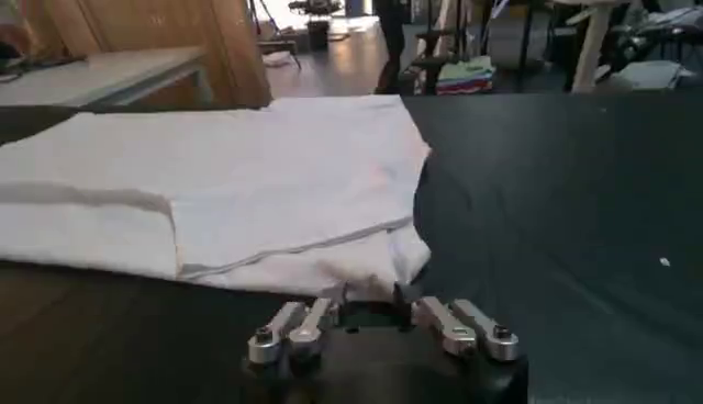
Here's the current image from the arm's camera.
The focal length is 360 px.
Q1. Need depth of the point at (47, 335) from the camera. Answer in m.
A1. 0.23 meters

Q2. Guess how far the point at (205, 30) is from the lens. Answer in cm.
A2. 136 centimeters

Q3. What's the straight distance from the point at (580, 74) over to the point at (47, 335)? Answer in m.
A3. 1.77 meters

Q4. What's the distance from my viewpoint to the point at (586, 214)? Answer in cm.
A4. 28 centimeters

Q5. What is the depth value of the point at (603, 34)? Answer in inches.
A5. 53 inches

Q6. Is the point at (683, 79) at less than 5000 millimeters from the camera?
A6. yep

